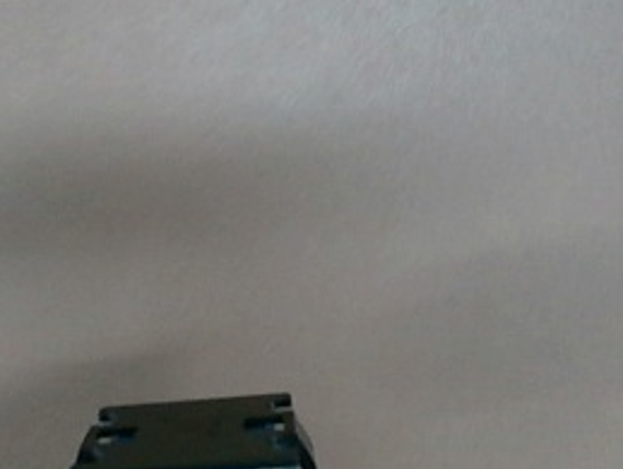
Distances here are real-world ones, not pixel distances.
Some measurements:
Question: What's the as-the-crow-flies distance from the spot at pixel (56, 280) to the spot at pixel (345, 191)? Reply in plain English.
Answer: As the crow flies, the spot at pixel (56, 280) to the spot at pixel (345, 191) is 0.072 meters.

Question: What's the as-the-crow-flies distance from the spot at pixel (414, 176) to the spot at pixel (554, 323)? Reply in plain English.
Answer: As the crow flies, the spot at pixel (414, 176) to the spot at pixel (554, 323) is 0.050 meters.

Question: What's the as-the-crow-flies distance from the spot at pixel (164, 285) to the spot at pixel (282, 402)? Reply in plain English.
Answer: As the crow flies, the spot at pixel (164, 285) to the spot at pixel (282, 402) is 0.065 meters.

